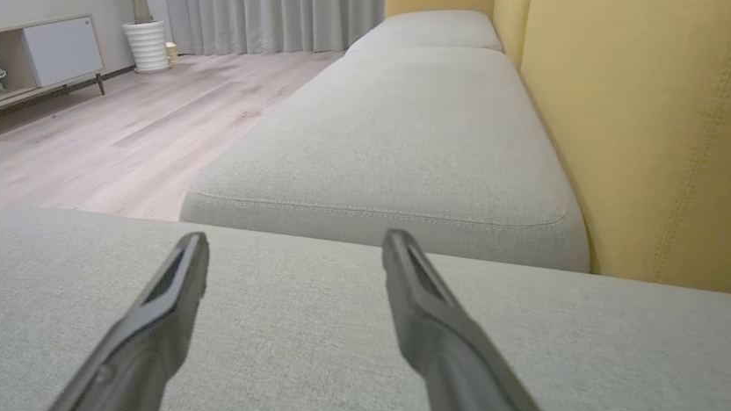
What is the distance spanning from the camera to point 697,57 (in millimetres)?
425

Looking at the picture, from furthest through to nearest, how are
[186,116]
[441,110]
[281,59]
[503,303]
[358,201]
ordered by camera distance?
[281,59] > [186,116] > [441,110] > [358,201] > [503,303]

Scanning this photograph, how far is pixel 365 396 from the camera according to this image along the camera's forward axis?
25.6 centimetres

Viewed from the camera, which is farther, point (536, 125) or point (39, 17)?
point (39, 17)

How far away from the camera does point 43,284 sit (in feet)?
1.13

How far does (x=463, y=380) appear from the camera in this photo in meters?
0.07

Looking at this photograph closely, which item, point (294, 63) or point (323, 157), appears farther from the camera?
point (294, 63)

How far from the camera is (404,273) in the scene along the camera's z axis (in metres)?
0.09

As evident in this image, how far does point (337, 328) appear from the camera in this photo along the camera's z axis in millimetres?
307

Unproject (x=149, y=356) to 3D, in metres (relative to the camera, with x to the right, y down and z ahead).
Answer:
(-0.037, 0.027, 0.070)

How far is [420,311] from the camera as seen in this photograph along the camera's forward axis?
0.08 meters

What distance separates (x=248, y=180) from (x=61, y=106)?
2.54 m

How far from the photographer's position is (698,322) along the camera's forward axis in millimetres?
341

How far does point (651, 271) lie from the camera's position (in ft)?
1.63

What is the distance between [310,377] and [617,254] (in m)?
0.42

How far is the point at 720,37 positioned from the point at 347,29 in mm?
3524

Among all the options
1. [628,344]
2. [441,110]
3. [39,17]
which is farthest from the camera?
[39,17]

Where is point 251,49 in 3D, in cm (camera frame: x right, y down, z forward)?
(-103.2, -142.6, 383.3)

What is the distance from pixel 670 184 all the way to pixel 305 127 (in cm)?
50.1

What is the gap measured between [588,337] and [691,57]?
11.32 inches

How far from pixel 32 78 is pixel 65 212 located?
7.498 feet

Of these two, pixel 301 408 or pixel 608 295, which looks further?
pixel 608 295

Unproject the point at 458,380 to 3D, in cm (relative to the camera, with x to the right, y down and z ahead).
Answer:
(1.5, 2.8, 7.2)
